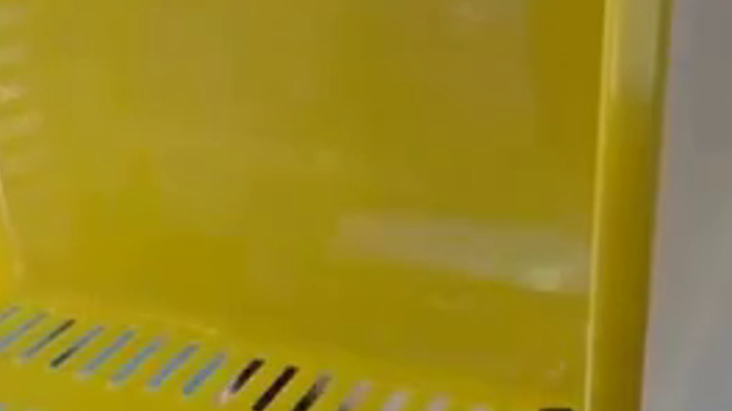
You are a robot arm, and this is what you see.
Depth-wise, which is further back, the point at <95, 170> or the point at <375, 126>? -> The point at <95, 170>.
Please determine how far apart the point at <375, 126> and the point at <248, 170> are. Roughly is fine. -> 4 cm.
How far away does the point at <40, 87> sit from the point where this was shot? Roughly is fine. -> 23 cm.
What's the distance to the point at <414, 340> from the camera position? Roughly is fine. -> 20 cm.
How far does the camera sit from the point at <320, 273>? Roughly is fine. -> 21 cm.
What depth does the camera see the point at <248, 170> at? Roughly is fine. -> 21 cm.
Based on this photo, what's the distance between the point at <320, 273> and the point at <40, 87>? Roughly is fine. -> 8 cm.
